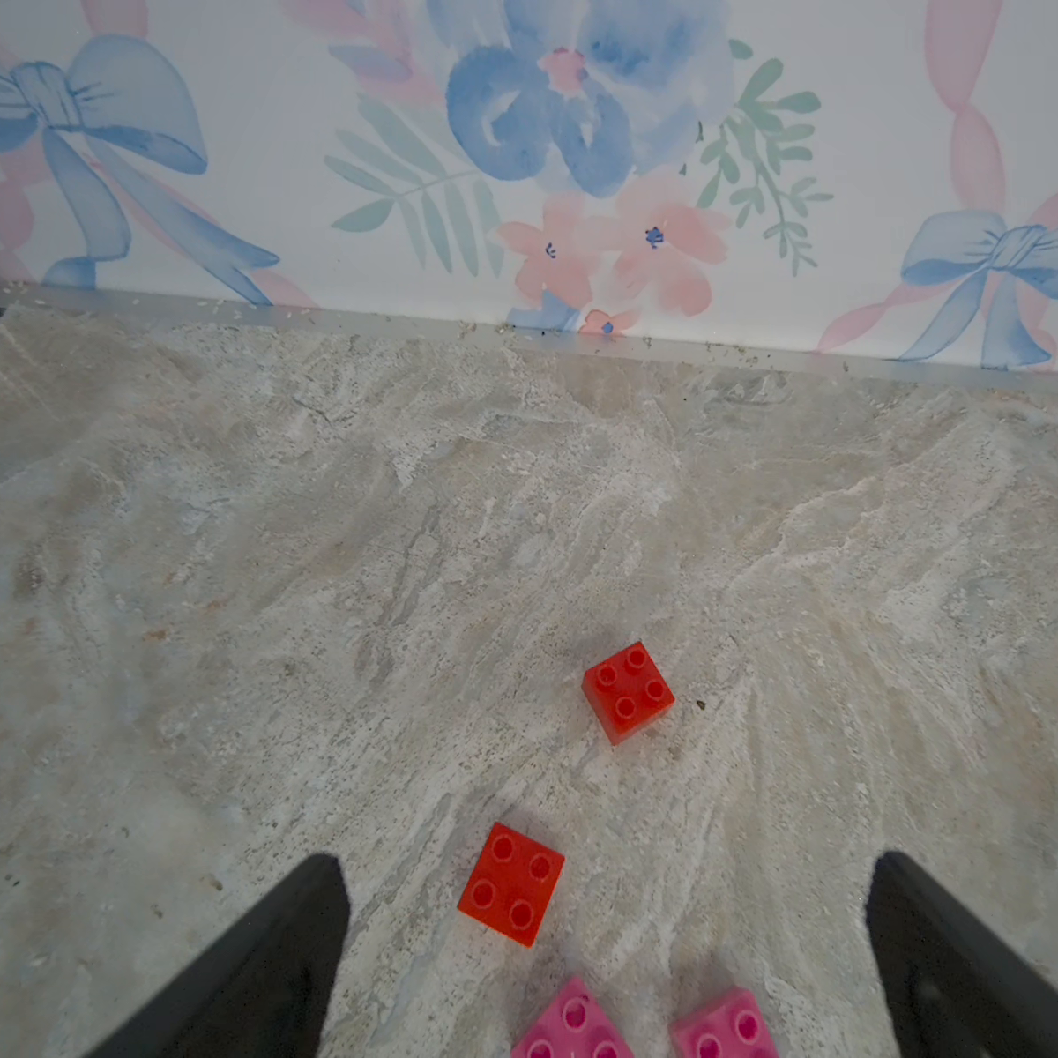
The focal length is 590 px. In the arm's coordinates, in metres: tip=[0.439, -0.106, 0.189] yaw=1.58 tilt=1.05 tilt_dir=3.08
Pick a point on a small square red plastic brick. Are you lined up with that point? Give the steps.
Small square red plastic brick: at (512, 883)
Going straight down, the gripper lands at: (559, 922)
Gap right in the picture ≈ -0.020 m
Gap up in the picture ≈ 0.011 m
Picture right, in the arm's axes = (cos(yaw), sin(yaw)) = (cos(1.58), sin(1.58)) = (-0.009, 1.000)
Picture up, in the arm's axes = (-sin(yaw), cos(yaw)) = (-1.000, -0.009)
Move = gap right · picture right + gap up · picture up = -0.020 · (-0.009, 1.000) + 0.011 · (-1.000, -0.009) = (-0.011, -0.020) m
Target = tip + move = (0.439, -0.106) + (-0.011, -0.020) = (0.428, -0.126) m
Distance to move = √((-0.011)² + (-0.020)²) = 0.023 m
Lined up (within 0.02 m)? 0.023 ≥ 0.02, so no
